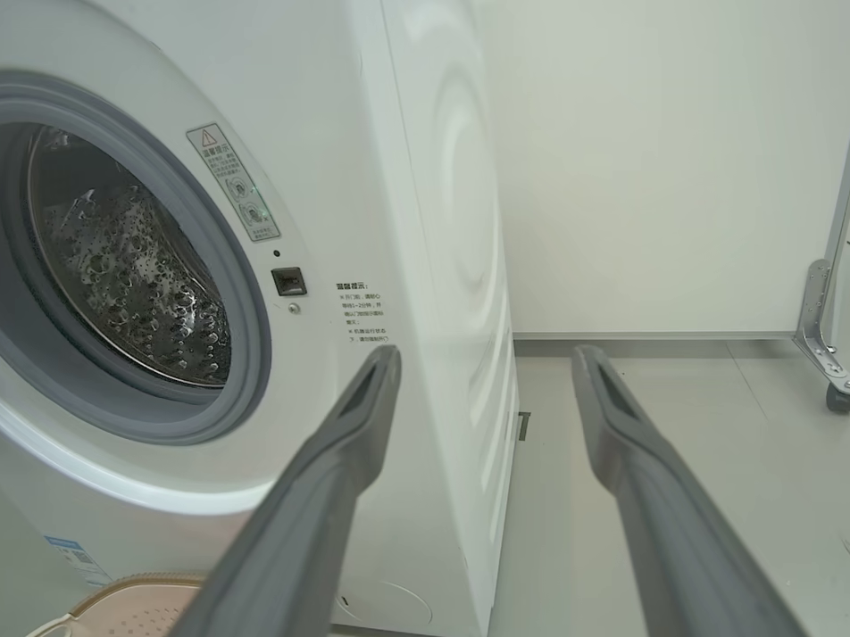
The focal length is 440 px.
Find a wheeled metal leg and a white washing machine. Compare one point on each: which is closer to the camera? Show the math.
Wheeled metal leg: pixel (844, 392), depth ≈ 74.6 cm
White washing machine: pixel (196, 186), depth ≈ 30.2 cm
Depths: 30.2 < 74.6
Closer: white washing machine
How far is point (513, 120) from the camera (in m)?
0.791
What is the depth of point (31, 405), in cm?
45.5
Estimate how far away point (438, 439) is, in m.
0.353
